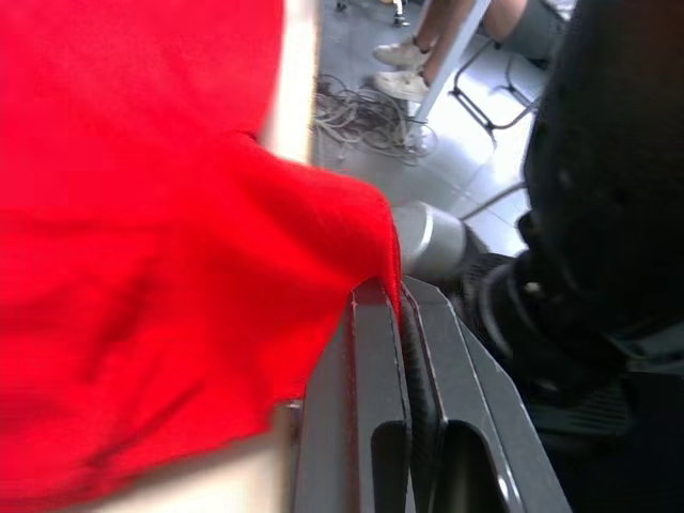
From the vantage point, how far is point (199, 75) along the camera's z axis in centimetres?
20.3

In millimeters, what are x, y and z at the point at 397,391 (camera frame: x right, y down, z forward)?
(8, 20, 61)

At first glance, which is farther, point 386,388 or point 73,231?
point 73,231

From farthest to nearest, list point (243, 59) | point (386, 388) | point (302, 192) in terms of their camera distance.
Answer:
point (243, 59), point (302, 192), point (386, 388)

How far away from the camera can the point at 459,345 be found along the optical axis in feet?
0.225

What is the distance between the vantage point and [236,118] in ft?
0.659

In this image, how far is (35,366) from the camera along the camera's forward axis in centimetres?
12.3

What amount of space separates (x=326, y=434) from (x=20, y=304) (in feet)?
0.416

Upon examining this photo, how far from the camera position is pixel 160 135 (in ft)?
0.594

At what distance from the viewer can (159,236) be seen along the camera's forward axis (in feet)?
0.505

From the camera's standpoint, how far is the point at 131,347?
0.428 ft

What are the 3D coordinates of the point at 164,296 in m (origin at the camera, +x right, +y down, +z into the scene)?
(-0.060, 0.013, 0.141)

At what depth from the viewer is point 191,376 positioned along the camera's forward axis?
0.129 m

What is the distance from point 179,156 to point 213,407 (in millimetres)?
106

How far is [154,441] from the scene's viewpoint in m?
0.120

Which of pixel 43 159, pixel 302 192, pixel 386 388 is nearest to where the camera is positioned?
pixel 386 388

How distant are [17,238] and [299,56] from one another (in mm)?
190

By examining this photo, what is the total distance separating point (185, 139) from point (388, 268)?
134 mm

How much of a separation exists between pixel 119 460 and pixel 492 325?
0.690ft

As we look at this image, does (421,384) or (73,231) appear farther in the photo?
(73,231)

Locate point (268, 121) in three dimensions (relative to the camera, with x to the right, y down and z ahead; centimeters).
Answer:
(-3.9, -7.2, 22.5)

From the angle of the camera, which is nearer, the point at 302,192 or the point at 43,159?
the point at 302,192
